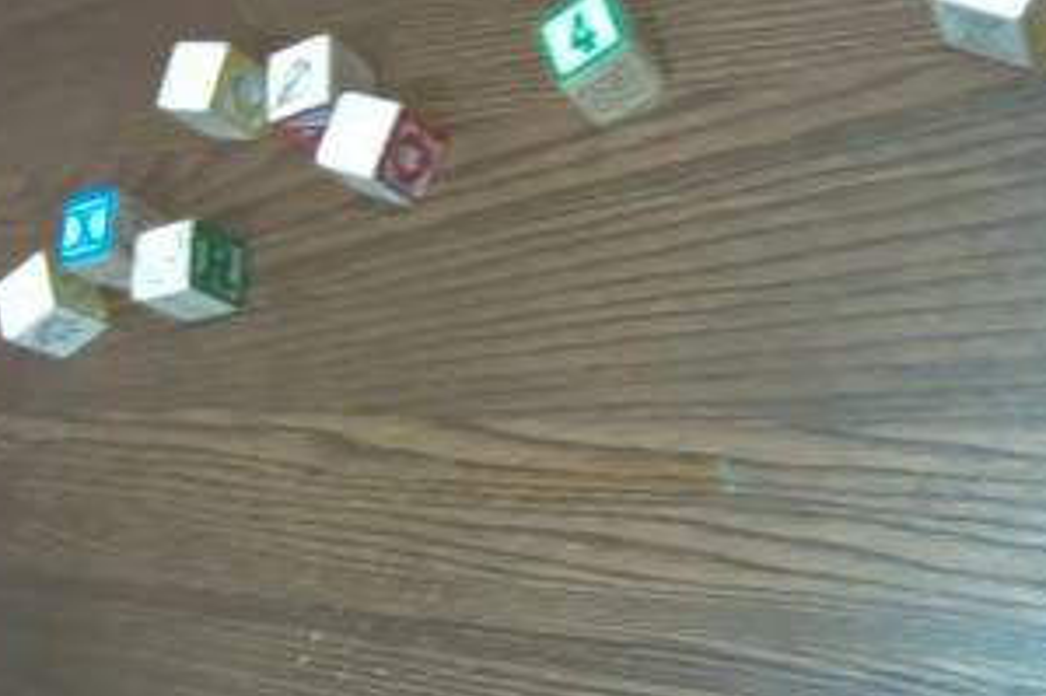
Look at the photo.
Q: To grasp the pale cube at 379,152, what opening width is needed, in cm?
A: 4.0 cm, roughly.
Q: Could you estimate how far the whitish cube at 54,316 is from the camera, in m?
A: The whitish cube at 54,316 sits about 0.482 m away.
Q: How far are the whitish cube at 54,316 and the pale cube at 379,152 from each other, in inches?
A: Close to 7.1 in.
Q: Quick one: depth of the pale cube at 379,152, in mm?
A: The depth is 411 mm.
